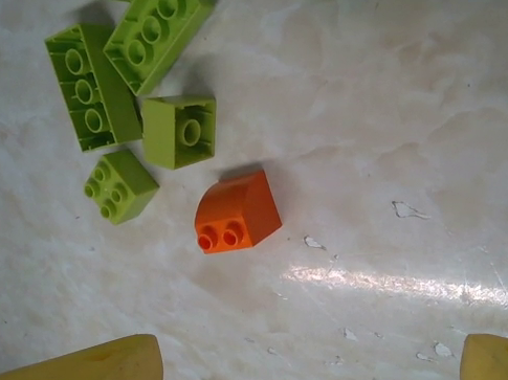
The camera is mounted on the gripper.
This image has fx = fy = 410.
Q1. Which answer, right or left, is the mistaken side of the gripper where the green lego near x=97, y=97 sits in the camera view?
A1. right

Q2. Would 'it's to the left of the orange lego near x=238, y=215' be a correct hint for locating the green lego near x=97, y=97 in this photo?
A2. yes

